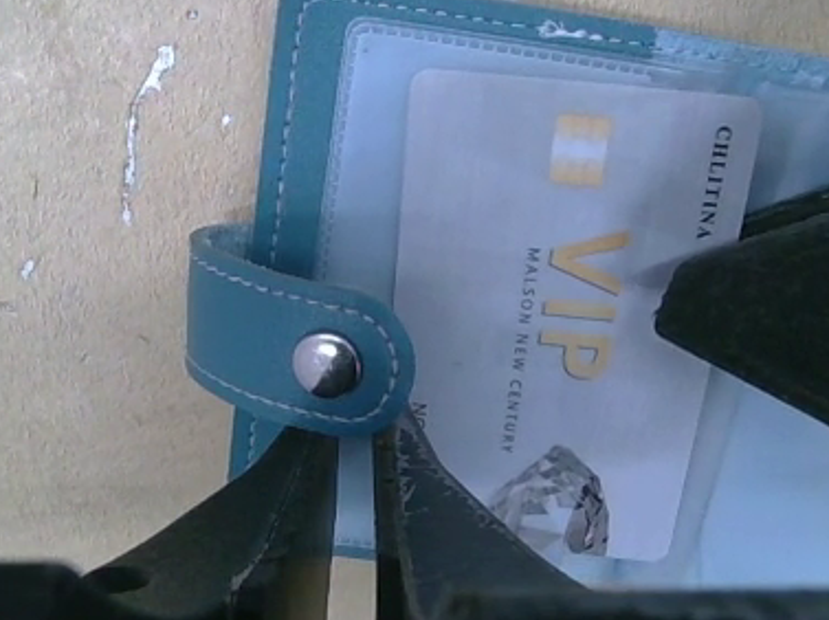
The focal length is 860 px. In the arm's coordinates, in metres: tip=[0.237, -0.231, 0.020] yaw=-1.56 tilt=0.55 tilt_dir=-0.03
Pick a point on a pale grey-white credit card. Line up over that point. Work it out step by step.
Pale grey-white credit card: pixel (550, 192)
Where the gripper would land: (355, 397)
Gap right in the picture ≈ 0.031 m
Gap up in the picture ≈ 0.040 m
Picture right, in the arm's axes = (cos(yaw), sin(yaw)) = (cos(-1.56), sin(-1.56)) = (0.011, -1.000)
Picture up, in the arm's axes = (-sin(yaw), cos(yaw)) = (1.000, 0.011)
Move = gap right × picture right + gap up × picture up = 0.031 × (0.011, -1.000) + 0.040 × (1.000, 0.011) = (0.040, -0.031) m
New position = tip + move = (0.237, -0.231) + (0.040, -0.031) = (0.277, -0.262) m
Length of the move = √(0.040² + (-0.031)²) = 0.051 m
Lined up already (within 0.02 m)? 0.051 ≥ 0.02, so no
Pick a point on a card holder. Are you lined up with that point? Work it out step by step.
Card holder: pixel (779, 500)
Where the gripper would land: (355, 397)
Gap right in the picture ≈ 0.078 m
Gap up in the picture ≈ -0.019 m
Picture right, in the arm's axes = (cos(yaw), sin(yaw)) = (cos(-1.56), sin(-1.56)) = (0.011, -1.000)
Picture up, in the arm's axes = (-sin(yaw), cos(yaw)) = (1.000, 0.011)
Move = gap right × picture right + gap up × picture up = 0.078 × (0.011, -1.000) + (-0.019) × (1.000, 0.011) = (-0.018, -0.078) m
New position = tip + move = (0.237, -0.231) + (-0.018, -0.078) = (0.219, -0.309) m
Length of the move = √((-0.018)² + (-0.078)²) = 0.080 m
Lined up (within 0.02 m)? 0.080 ≥ 0.02, so no
